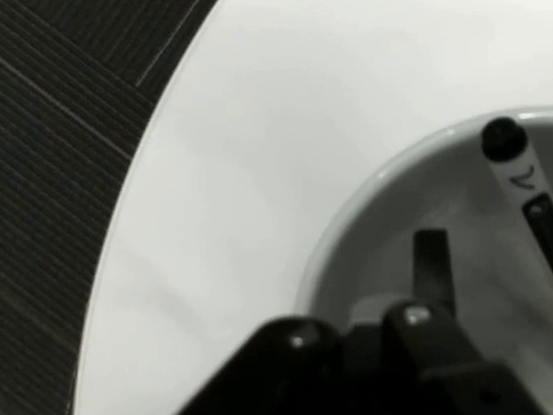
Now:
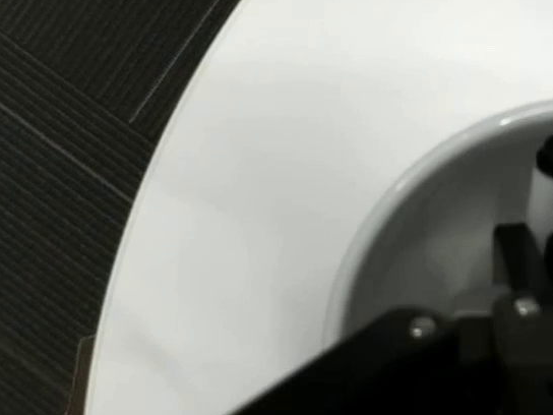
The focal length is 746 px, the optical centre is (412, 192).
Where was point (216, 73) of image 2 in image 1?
[206, 55]
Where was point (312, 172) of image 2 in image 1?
[300, 154]
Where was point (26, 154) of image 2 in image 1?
[35, 115]
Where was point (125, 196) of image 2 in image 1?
[129, 159]
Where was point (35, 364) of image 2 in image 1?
[45, 322]
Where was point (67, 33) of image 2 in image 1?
out of view
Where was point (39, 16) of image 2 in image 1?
out of view
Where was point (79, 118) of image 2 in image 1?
[87, 81]
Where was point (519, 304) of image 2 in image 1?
on the gripper
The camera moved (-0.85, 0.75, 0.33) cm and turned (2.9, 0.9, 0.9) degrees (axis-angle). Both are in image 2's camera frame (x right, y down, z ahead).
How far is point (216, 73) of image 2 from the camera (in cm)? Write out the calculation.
In image 1: (206, 55)
Lens distortion: small
With the camera's turn undone = (206, 55) rotated by (-2.9, -0.9, -0.9) degrees = (193, 97)
Parallax in y = 97 − 73 = 24 px
Pixels from centre = 97 − 192 = -95 px
Depth = (focal length × move down − pixels from centre × move ahead) / parallax = (746 × 0.75 − (-95) × 0.33) / 24 = (559.5 − (-31.35)) / 24 = 590.85 / 24 = 24.6 cm
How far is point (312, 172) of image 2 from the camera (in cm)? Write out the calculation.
In image 1: (300, 154)
Lens distortion: small
With the camera's turn undone = (300, 154) rotated by (-2.9, -0.9, -0.9) degrees = (288, 194)
Parallax in x = 288 − 312 = -24 px
Pixels from centre = 288 − 412 = -124 px
Depth = (focal length × move right − pixels from centre × move ahead) / parallax = (746 × (-0.85) − (-124) × 0.33) / (-24) = (-634.1 − (-40.92)) / (-24) = -593.18 / (-24) = 24.7 cm
